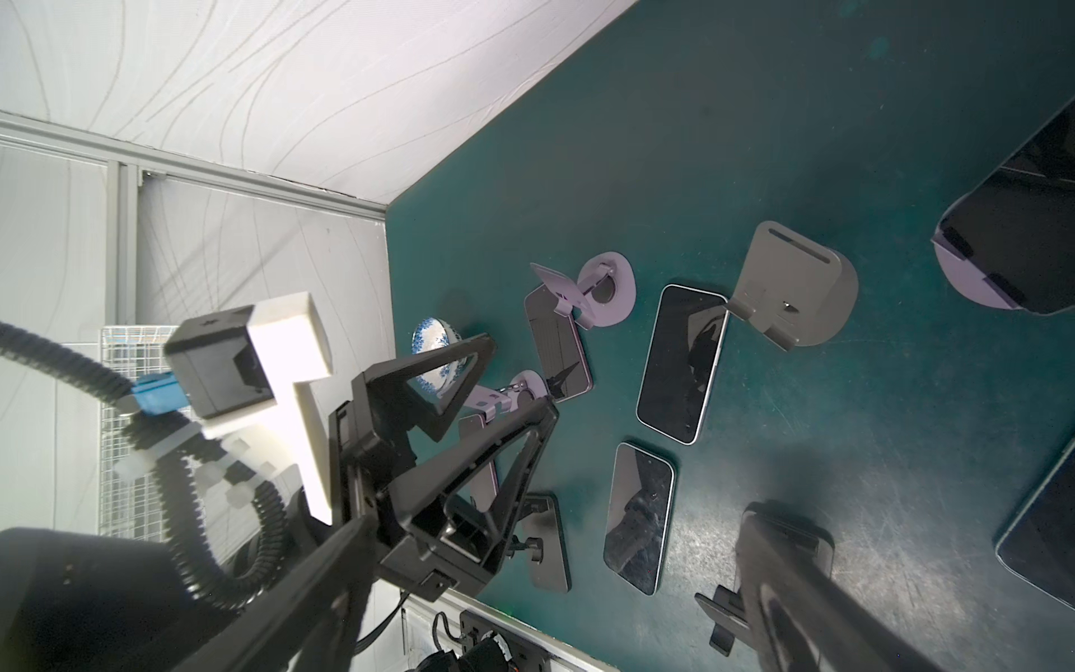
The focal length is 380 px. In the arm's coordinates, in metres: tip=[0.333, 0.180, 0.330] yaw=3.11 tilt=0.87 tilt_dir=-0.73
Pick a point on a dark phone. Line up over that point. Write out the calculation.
Dark phone: at (565, 372)
Spot straight below the gripper: (799, 405)
Offset right in the image ≈ -0.263 m
Offset up in the image ≈ 0.016 m
Image right, in the arm's axes = (cos(yaw), sin(yaw)) = (cos(3.11), sin(3.11)) = (-1.000, 0.032)
Image up, in the arm's axes = (-sin(yaw), cos(yaw)) = (-0.032, -1.000)
Move = offset right × image right + offset up × image up = -0.263 × (-1.000, 0.032) + 0.016 × (-0.032, -1.000) = (0.262, -0.024) m
New position = tip + move = (0.333, 0.180) + (0.262, -0.024) = (0.595, 0.156) m
Length of the move = √(0.262² + (-0.024)²) = 0.263 m
Lined up before the move (within 0.02 m)? 0.263 ≥ 0.02, so no
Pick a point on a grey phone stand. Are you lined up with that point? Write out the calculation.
Grey phone stand: at (797, 288)
Spot straight below the gripper: (799, 405)
Offset right in the image ≈ 0.013 m
Offset up in the image ≈ 0.086 m
Image right, in the arm's axes = (cos(yaw), sin(yaw)) = (cos(3.11), sin(3.11)) = (-1.000, 0.032)
Image up, in the arm's axes = (-sin(yaw), cos(yaw)) = (-0.032, -1.000)
Move = offset right × image right + offset up × image up = 0.013 × (-1.000, 0.032) + 0.086 × (-0.032, -1.000) = (-0.016, -0.086) m
New position = tip + move = (0.333, 0.180) + (-0.016, -0.086) = (0.317, 0.094) m
Length of the move = √((-0.016)² + (-0.086)²) = 0.087 m
Lined up (within 0.02 m)? 0.087 ≥ 0.02, so no
